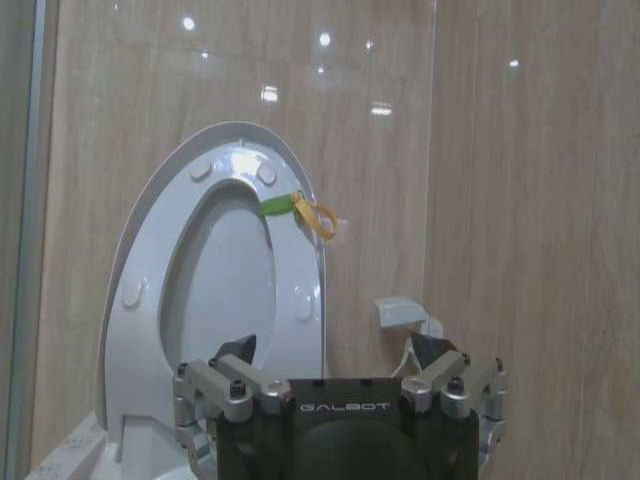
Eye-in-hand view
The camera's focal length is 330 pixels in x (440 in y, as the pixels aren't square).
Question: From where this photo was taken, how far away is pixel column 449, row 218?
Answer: 0.822 metres.

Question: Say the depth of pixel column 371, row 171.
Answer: 0.911 metres.

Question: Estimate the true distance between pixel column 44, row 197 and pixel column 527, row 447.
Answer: 1.189 metres.

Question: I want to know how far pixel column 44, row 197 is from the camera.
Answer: 0.880 metres.

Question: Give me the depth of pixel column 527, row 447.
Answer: 0.482 metres.

